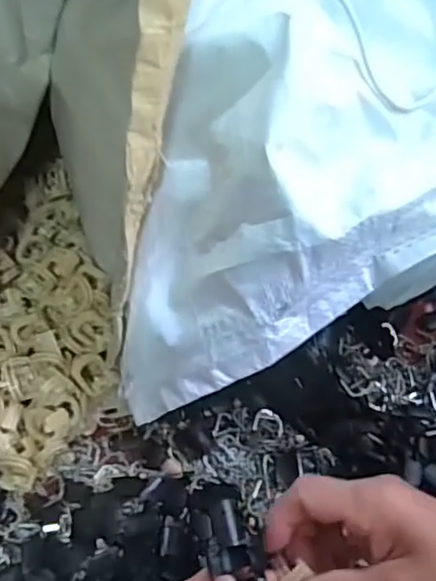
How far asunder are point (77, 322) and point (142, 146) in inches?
5.46

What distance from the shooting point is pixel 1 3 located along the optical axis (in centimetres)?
37.6

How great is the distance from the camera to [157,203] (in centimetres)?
37.3

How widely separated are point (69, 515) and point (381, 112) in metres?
0.31

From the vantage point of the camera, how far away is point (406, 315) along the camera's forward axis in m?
0.46

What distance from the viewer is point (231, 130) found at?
359 millimetres

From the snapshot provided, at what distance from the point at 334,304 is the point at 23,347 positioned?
0.668 feet

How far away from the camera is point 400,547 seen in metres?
0.27

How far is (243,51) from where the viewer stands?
14.23 inches

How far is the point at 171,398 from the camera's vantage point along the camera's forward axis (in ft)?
1.17

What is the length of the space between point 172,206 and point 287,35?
4.36 inches

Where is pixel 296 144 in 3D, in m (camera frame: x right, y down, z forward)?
(0.042, -0.075, 0.337)

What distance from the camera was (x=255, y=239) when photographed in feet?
1.10

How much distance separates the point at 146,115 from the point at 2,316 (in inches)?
6.98

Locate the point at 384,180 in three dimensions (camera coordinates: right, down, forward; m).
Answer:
(0.092, -0.059, 0.346)

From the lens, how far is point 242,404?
416 mm

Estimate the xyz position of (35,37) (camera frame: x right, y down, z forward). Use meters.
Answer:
(-0.109, -0.149, 0.393)

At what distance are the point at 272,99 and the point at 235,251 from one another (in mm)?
81
